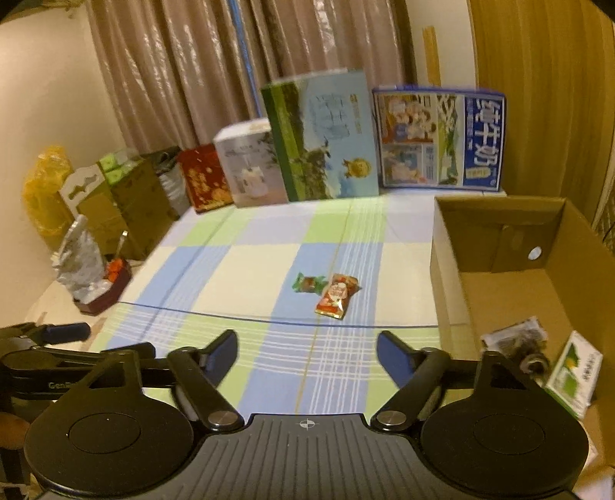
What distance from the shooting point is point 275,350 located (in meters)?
0.356

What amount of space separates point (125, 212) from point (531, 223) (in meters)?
1.308

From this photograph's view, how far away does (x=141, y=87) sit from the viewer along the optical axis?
1.284m

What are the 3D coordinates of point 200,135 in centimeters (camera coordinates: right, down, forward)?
(-60.7, -74.0, 143.9)

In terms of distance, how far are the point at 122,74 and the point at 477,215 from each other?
6.610ft

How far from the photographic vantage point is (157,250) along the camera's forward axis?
600mm

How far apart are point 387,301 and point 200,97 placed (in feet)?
4.879

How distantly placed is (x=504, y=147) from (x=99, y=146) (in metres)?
2.100

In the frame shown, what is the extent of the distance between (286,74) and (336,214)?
1068 mm

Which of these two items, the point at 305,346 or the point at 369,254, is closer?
the point at 305,346

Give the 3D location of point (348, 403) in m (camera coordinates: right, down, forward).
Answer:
(0.045, 0.148, 0.284)

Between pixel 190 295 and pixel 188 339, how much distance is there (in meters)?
0.097

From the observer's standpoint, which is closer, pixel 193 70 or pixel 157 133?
pixel 193 70

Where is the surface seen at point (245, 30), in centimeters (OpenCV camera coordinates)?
(-29.3, -112.5, 101.0)

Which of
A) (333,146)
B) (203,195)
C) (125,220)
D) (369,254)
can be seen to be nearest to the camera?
(369,254)

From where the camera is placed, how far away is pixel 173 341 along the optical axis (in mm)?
394

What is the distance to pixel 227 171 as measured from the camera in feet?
1.960

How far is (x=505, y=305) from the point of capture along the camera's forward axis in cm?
32.3

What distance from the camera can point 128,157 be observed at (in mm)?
1198

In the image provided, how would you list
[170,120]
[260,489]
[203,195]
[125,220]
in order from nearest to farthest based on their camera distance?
1. [260,489]
2. [203,195]
3. [125,220]
4. [170,120]

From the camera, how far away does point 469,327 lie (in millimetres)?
186

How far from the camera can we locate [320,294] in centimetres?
41.3

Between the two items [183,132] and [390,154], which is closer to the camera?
[390,154]
